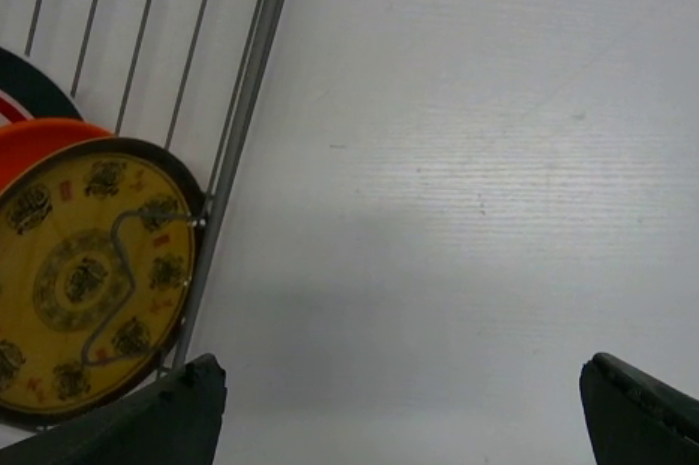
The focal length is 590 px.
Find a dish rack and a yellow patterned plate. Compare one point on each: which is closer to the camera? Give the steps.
Dish rack: at (129, 5), depth ≈ 34.6 cm
Yellow patterned plate: at (74, 274), depth ≈ 28.9 cm
Compare the depths: 28.9 < 34.6
Closer: yellow patterned plate
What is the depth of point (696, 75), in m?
0.359
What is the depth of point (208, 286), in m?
0.369
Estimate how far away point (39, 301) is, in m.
0.276
